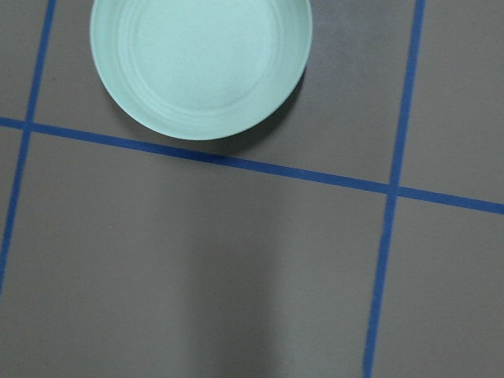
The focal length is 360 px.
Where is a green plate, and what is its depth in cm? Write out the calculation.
Position in the image: (200, 70)
Edges: (98, 70), (303, 70)
Span in the image = 303 - 98 = 205 px
Physical span ≈ 21.5 cm
Distance from the camera = focal length · physical span / span in the image = 360 · 21.5 / 205 = 37.8 cm
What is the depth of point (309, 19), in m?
0.36
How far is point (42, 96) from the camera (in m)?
0.41
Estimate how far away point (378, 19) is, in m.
0.39
